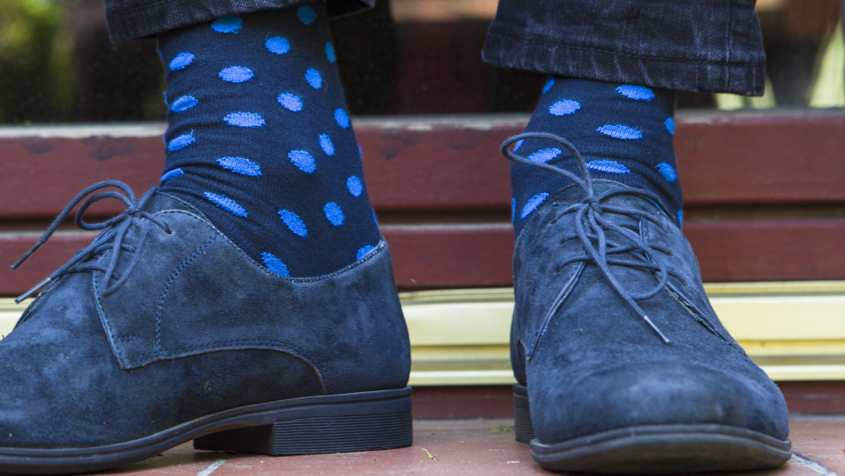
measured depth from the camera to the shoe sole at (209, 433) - 0.619 metres
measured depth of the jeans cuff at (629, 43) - 0.631 metres
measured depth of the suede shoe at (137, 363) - 0.590 metres
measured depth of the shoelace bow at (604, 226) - 0.606 metres
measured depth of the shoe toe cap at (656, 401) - 0.511 metres
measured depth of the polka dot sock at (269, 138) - 0.633 metres
